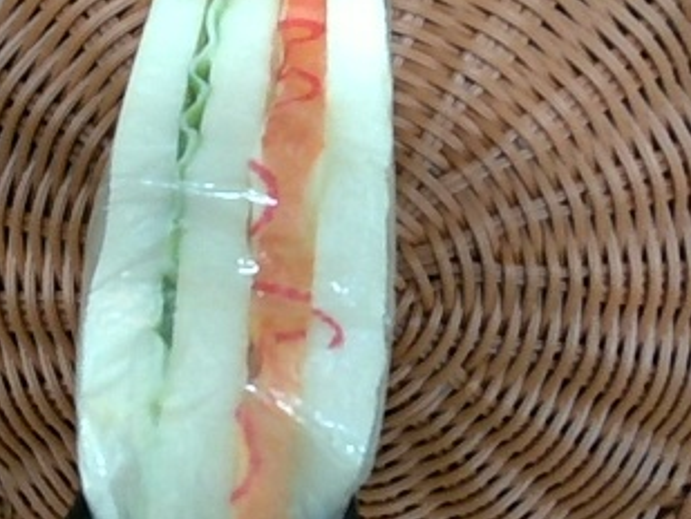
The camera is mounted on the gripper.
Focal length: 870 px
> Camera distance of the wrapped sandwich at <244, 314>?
132 mm
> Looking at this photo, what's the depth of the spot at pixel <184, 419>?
126 mm
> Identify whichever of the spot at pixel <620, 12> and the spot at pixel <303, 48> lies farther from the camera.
the spot at pixel <620, 12>
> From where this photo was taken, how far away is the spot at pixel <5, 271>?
214 mm
